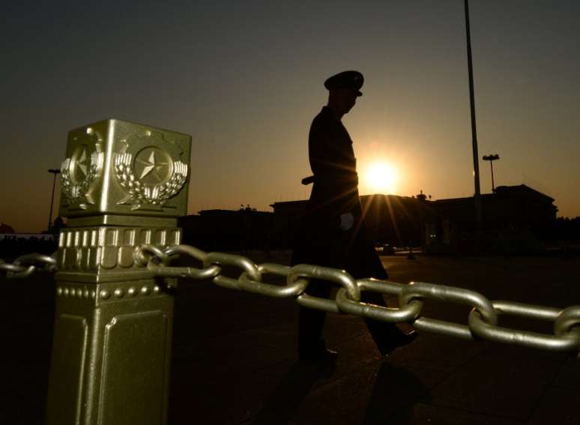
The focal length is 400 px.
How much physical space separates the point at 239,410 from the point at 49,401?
0.93 meters

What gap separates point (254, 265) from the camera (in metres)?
1.04

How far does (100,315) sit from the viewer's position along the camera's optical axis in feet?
3.29

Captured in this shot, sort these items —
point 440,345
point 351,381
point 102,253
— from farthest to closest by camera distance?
point 440,345 > point 351,381 > point 102,253

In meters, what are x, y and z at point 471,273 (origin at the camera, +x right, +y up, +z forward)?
(4.44, -1.50, 9.88)

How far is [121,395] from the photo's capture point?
1.01 m

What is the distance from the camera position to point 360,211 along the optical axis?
2.64 metres

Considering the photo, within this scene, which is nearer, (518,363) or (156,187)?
(156,187)

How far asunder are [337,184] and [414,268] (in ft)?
33.6

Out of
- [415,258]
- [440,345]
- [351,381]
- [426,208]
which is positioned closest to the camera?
[351,381]

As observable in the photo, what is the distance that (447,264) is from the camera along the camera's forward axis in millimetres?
14383

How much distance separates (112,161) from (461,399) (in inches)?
73.3

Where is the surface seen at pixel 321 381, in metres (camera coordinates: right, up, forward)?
(0.17, -0.91, 2.17)

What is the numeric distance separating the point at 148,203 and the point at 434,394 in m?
1.68

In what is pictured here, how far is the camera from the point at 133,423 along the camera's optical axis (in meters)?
1.02

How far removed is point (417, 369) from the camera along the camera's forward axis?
239 cm

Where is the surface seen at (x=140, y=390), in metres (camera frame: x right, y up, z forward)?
(-0.38, -0.46, 1.04)

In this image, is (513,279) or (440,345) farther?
(513,279)

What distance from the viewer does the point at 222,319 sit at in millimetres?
4113

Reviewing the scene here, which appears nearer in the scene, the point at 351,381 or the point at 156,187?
the point at 156,187

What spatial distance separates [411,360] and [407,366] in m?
0.15

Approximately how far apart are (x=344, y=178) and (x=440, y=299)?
71.7 inches

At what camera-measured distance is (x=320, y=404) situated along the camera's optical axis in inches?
73.6
